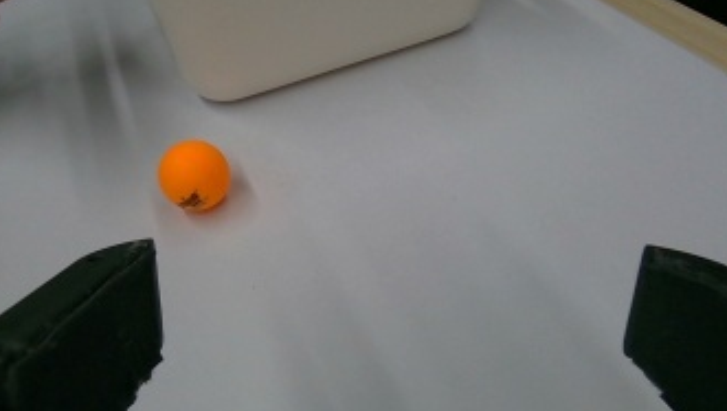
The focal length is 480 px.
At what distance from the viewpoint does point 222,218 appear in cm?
27.7

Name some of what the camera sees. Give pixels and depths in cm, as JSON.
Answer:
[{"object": "bin", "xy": [319, 12], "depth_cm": 31.7}, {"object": "ball", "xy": [196, 176], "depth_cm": 25.5}]

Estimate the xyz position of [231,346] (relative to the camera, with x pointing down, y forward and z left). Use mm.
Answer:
(68, 226, 64)

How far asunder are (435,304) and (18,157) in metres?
0.293

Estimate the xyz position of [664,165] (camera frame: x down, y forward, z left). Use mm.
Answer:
(-23, 292, -179)

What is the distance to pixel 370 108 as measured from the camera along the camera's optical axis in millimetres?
338

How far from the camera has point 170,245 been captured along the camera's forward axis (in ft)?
0.872

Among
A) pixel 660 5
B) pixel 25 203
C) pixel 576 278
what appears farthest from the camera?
pixel 660 5

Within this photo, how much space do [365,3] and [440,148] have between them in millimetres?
114

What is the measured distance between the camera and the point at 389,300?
0.783ft

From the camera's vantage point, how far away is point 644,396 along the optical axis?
20.4cm

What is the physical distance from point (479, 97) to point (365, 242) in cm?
14.7

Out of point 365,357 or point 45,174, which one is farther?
point 45,174

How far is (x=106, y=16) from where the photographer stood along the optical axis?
431mm

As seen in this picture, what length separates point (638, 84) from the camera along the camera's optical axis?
344mm

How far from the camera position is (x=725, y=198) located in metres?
0.272

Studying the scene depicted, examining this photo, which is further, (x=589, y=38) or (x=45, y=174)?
(x=589, y=38)

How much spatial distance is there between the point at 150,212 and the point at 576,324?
0.790 ft
